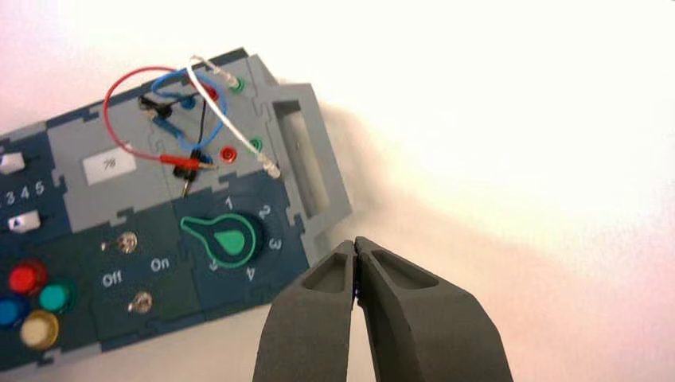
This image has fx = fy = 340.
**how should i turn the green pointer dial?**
grip the raised pointer and twist gently

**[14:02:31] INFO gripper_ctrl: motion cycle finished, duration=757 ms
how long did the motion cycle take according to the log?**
the log says it took 757 ms.

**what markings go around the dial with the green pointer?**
white numbers

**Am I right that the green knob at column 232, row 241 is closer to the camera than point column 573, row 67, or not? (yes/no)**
yes

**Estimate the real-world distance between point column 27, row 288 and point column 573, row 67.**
22.0 inches

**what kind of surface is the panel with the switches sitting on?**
it's on a plain, pale surface that looks almost white.

